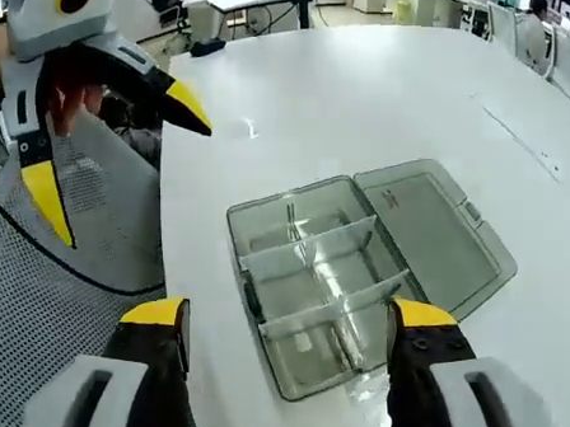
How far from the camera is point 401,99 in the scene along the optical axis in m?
0.405

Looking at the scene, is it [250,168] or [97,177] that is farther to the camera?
[250,168]

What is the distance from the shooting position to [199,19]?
5.990 ft

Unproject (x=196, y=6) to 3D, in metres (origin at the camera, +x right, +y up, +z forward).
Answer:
(-0.711, 1.631, 1.586)

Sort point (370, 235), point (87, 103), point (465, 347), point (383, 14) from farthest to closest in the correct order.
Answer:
point (383, 14)
point (370, 235)
point (87, 103)
point (465, 347)

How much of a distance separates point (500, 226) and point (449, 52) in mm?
624

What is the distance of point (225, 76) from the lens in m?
0.492

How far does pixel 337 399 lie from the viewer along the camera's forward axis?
0.170m

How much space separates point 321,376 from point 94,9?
0.312 metres

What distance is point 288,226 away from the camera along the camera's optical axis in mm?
267

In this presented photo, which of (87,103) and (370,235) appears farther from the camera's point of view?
(370,235)

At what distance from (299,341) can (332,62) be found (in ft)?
1.741

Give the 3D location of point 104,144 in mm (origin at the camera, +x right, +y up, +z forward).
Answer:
(-209, 75, 253)

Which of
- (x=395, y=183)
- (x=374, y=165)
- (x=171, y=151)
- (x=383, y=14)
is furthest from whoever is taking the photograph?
(x=383, y=14)

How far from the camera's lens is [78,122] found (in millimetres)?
215

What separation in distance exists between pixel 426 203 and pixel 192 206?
254mm

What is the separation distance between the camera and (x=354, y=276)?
23.3cm

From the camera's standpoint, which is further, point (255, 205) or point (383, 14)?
point (383, 14)

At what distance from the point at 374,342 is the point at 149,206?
0.288 m

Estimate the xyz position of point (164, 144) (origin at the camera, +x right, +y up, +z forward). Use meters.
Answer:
(-0.183, 0.102, 0.368)

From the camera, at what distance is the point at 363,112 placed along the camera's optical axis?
0.382 meters

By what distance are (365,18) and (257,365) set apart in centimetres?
442.8

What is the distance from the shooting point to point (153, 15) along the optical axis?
3.019 metres
